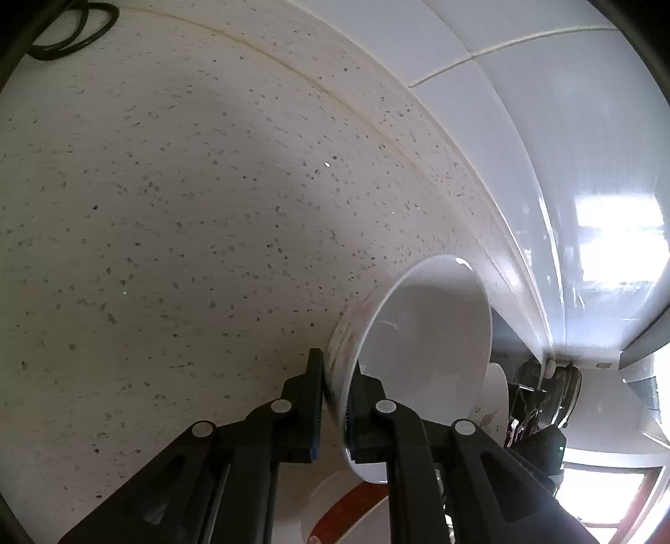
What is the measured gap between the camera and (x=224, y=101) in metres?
0.115

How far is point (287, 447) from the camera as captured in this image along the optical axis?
0.215 ft

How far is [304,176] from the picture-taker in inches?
5.85

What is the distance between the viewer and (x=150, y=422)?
0.094 m

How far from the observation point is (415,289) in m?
0.150

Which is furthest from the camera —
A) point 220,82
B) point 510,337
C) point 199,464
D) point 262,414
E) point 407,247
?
point 510,337

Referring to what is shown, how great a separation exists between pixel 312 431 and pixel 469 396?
0.139m

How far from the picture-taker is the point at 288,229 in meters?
0.143

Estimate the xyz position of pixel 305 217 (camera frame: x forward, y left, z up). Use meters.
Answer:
(0.150, 0.015, 0.039)

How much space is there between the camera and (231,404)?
0.401ft

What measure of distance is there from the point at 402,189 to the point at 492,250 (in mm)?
169

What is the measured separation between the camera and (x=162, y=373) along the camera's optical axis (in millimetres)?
102

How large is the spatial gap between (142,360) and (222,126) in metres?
0.131

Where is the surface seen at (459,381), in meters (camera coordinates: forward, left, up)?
(0.160, -0.093, -0.070)

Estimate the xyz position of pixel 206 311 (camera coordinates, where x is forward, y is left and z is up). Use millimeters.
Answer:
(117, 62, -13)

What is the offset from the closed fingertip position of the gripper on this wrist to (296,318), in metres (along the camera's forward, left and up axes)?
(0.016, 0.020, 0.015)

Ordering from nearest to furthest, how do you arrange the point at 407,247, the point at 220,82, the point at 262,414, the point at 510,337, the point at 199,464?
1. the point at 199,464
2. the point at 262,414
3. the point at 220,82
4. the point at 407,247
5. the point at 510,337

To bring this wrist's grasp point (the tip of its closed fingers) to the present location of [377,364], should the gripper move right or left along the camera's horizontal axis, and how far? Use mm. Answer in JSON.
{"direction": "right", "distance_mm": 31}

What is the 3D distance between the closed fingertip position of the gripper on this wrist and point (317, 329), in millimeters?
27

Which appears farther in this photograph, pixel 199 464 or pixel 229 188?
pixel 229 188

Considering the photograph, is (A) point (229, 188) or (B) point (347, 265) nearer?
(A) point (229, 188)

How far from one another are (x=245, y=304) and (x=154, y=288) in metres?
0.049

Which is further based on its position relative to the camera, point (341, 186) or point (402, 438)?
point (341, 186)

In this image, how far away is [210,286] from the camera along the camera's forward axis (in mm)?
119

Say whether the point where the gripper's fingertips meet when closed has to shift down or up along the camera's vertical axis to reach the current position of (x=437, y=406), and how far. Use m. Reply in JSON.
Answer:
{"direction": "down", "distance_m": 0.053}

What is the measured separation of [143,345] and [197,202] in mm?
76

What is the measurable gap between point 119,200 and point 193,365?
9.1 cm
